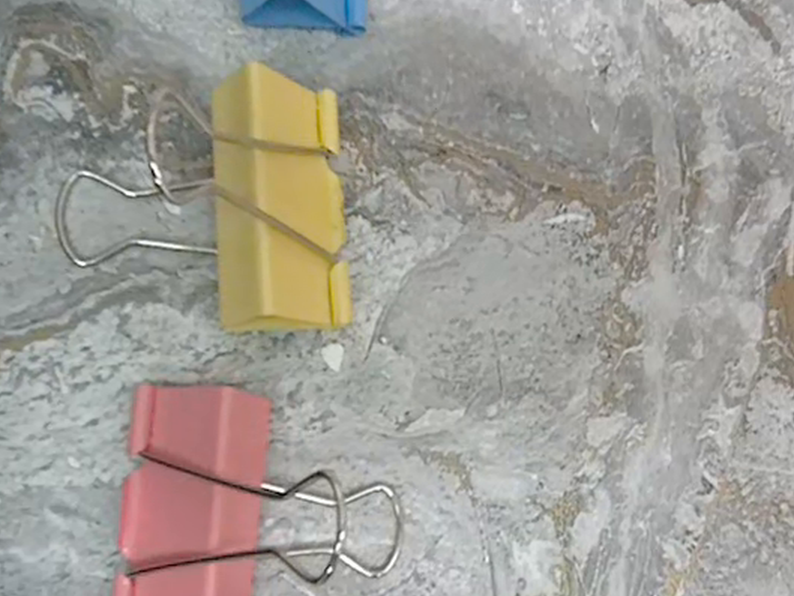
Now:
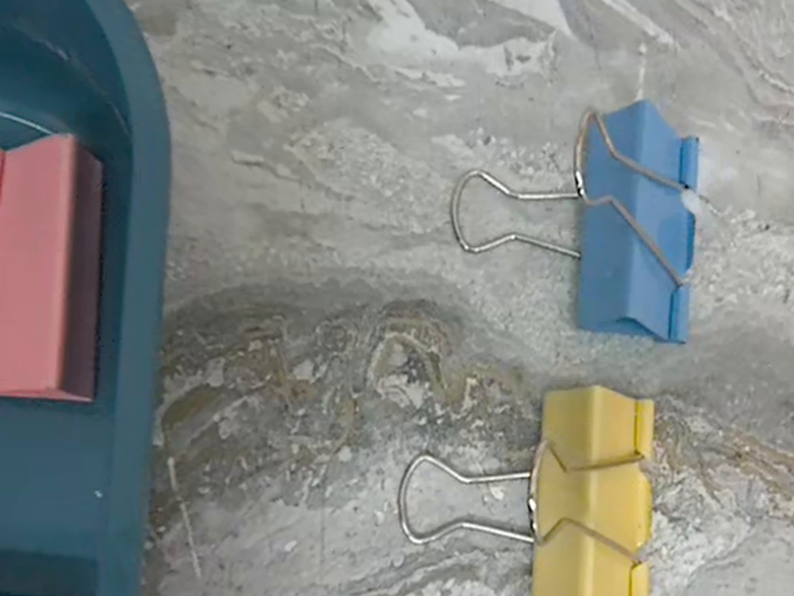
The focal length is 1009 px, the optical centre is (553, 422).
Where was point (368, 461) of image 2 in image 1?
[16, 183]
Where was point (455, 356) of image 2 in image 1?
[106, 62]
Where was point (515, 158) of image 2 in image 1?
out of view
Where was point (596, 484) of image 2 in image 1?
[266, 166]
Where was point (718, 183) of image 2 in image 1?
out of view
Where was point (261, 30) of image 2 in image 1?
out of view
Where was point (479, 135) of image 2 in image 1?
out of view
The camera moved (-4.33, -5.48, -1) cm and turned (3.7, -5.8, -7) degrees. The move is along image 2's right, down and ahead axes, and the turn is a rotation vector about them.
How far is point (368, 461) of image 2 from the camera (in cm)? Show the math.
Same point in image 1: (16, 183)
Lens distortion: small, but non-square pixels can throw off triangulation
Depth: about 24.1 cm
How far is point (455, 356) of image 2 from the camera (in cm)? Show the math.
Same point in image 1: (106, 62)
Lens distortion: small, but non-square pixels can throw off triangulation
Depth: about 24.8 cm
